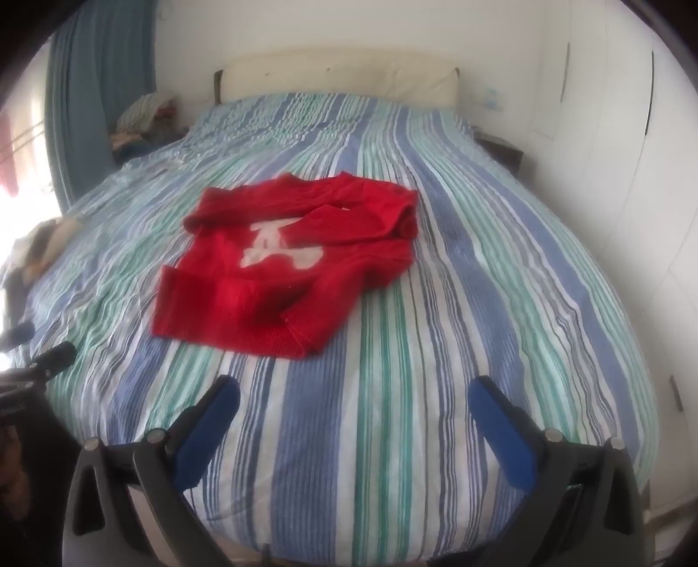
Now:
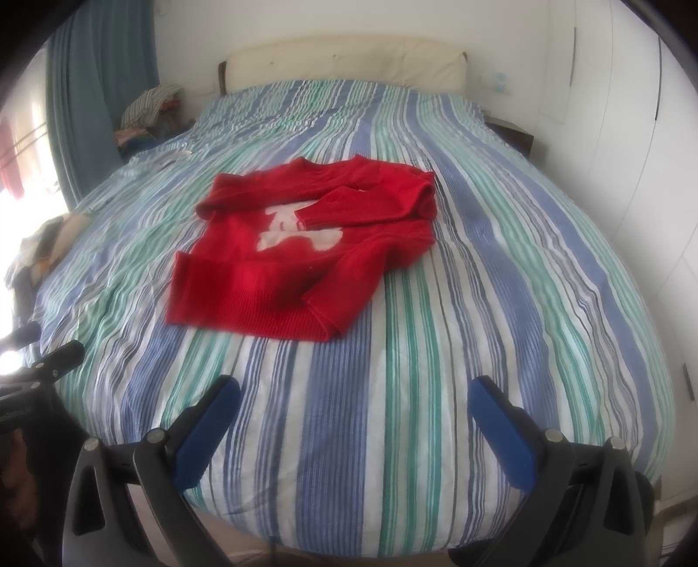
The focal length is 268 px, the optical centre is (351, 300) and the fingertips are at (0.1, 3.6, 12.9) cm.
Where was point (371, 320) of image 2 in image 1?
[347, 339]
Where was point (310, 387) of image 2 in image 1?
[286, 401]
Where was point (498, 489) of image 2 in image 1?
[470, 503]
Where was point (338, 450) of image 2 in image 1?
[312, 462]
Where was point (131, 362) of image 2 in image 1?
[118, 370]
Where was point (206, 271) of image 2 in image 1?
[190, 286]
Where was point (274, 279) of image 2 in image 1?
[255, 297]
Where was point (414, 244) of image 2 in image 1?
[392, 265]
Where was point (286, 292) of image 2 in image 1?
[266, 309]
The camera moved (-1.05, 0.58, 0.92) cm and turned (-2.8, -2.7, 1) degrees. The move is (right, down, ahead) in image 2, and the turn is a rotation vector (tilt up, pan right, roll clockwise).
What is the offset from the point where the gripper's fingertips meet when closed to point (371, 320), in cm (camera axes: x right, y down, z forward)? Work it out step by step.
In image 1: (347, 339)
Lens distortion: small
Corrected for the turn = (347, 339) rotated by (2.8, 2.7, -1) degrees = (360, 326)
Shift in x = 360 − 371 = -11 px
Pixels from centre = 360 − 351 = 9 px
Depth = (focal length × move right − pixels from centre × move ahead) / shift = (268 × (-1.05) − 9 × 0.92) / (-11) = (-281.4 − 8.28) / (-11) = -289.68 / (-11) = 26.3 cm
Right of the camera = (x − centre x) × depth / focal length = (371 − 351) × 26.3 / 268 = 2.0 cm
Down from the camera = (y − centre y) × depth / focal length = (320 − 300) × 26.3 / 268 = 2.0 cm
Offset = (right, down, depth) − fingertips = (2.0, 2.0, 26.3) − (0.1, 3.6, 12.9) = (1.9, -1.6, 13.4) cm
Between the fingers? no
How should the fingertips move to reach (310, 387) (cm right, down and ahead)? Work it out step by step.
In image 1: (286, 401)
Lens distortion: small
Corrected for the turn = (286, 401) rotated by (2.8, 2.7, -1) degrees = (302, 386)
Shift in x = 302 − 310 = -8 px, too small to triangulate
Depth ≈ 21.1 cm
Right of the camera ≈ -3.4 cm
Down from the camera ≈ 7.2 cm
Offset = (right, down, depth) − fingertips = (-3.4, 7.2, 21.1) − (0.1, 3.6, 12.9) = (-3.5, 3.6, 8.2) cm
Between the fingers? no
